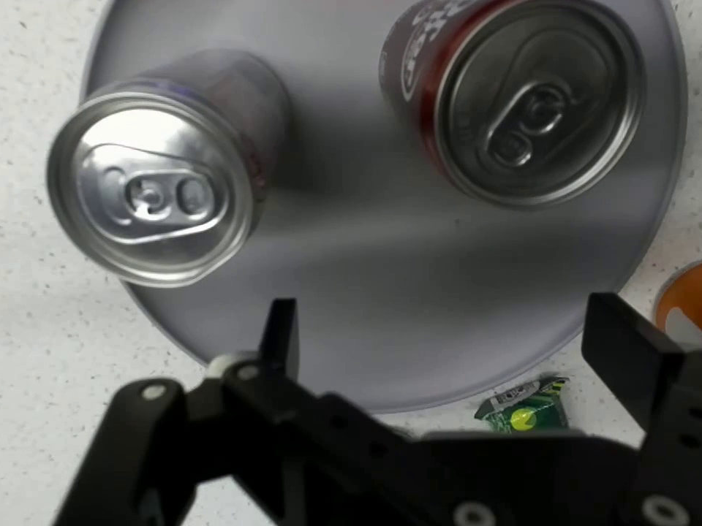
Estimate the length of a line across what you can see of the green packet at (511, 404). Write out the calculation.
Actual span ≈ 4.6 cm
Edges: (479, 407), (561, 401)
Apparent span = sqrt((561 - 479)^2 + (407 - 401)^2) = 82 px
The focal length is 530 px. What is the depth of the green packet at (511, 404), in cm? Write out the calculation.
Depth = focal length * actual span / apparent span = 530 * 4.6 / 82 = 29.7 cm
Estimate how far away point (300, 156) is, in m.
0.244
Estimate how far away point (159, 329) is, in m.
0.266
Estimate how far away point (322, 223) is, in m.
0.260
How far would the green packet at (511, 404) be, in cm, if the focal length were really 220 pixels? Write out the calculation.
Depth = focal length * actual span / apparent span = 220 * 4.6 / 82 = 12.3 cm
